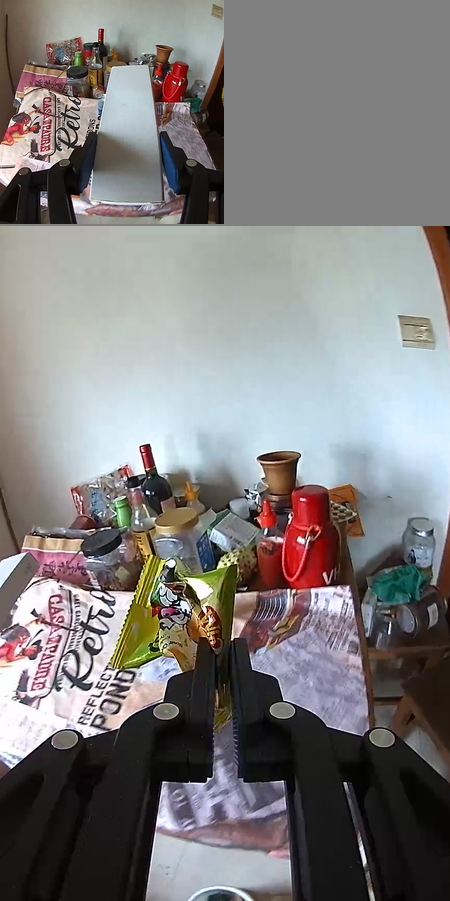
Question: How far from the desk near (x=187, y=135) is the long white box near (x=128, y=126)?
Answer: 44.8 cm.

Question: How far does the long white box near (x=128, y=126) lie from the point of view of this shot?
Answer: 11.8 cm.

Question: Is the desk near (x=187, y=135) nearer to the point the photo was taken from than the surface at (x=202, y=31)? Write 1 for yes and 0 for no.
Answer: 1

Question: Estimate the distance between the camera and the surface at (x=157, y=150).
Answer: 10.0 cm.

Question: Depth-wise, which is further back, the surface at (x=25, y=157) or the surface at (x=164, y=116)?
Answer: The surface at (x=164, y=116).

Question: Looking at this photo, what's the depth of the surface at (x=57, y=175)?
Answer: 7.0 cm.

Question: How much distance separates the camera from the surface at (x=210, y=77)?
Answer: 84.8 cm.

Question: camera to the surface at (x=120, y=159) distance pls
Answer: 10.1 cm.

